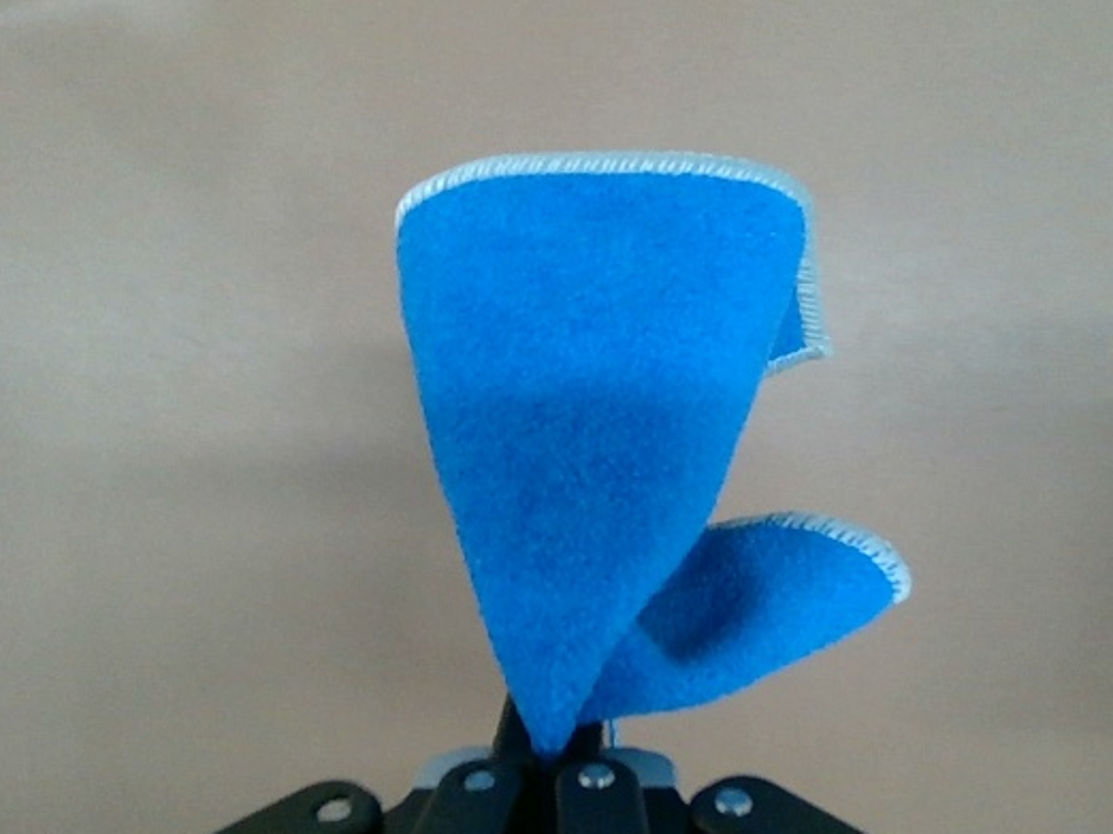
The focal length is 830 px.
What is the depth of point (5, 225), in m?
0.525
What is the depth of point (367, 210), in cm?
50.5
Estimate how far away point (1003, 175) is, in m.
0.472
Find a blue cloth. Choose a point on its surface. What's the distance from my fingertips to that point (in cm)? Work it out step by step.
Where the fingertips would meet: pixel (560, 707), depth ≈ 16.4 cm
Blue cloth: pixel (602, 306), depth ≈ 13.4 cm
Ahead = object depth - fingertip depth = 13.4 - 16.4 = -3.0 cm
Right of the fingertips ≈ 0.9 cm
Down from the fingertips ≈ -7.6 cm
Straight-line distance = √(ahead² + right² + down²) = √((-3.0)² + 0.9² + (-7.6)²) = 8.2 cm
